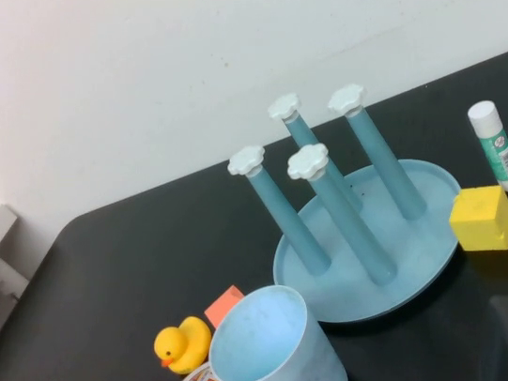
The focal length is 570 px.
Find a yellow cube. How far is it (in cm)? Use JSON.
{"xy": [483, 216], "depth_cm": 37.1}
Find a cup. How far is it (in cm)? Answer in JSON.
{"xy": [272, 351], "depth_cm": 38.5}
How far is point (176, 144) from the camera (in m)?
0.76
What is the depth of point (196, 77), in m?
0.67
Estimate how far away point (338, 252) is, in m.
0.46
